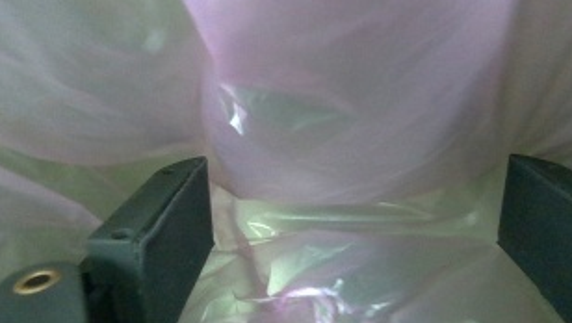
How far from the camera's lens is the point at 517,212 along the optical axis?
91 millimetres

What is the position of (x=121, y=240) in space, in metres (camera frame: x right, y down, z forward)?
(-0.025, 0.012, 0.065)

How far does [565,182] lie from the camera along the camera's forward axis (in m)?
0.08

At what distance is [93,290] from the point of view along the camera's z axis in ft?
0.21

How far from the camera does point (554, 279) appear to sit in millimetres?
78

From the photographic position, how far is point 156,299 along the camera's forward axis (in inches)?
2.82

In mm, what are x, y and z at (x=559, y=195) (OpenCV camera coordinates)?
(54, 7, 75)

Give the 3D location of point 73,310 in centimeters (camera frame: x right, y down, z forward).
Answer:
(-2.7, 1.9, 5.5)

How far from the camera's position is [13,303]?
5.8 centimetres

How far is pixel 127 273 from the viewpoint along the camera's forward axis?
6.6 centimetres

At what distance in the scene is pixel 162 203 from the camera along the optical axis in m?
0.08

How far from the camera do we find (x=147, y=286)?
68mm
